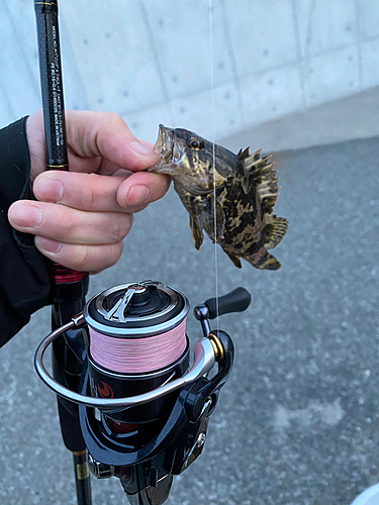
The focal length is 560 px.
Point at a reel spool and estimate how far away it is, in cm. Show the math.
Pixel: (136, 345)
Edges: (126, 429), (140, 283)
Span in the image = sqrt((140 - 126)**2 + (429 - 283)**2) = 147 px
True span ~ 5.9 cm
Distance from the camera = focal length * true span / span in the image = 560 * 5.9 / 147 = 22.5 cm
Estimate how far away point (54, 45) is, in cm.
25.4
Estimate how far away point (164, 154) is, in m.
0.307
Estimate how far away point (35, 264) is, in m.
0.294
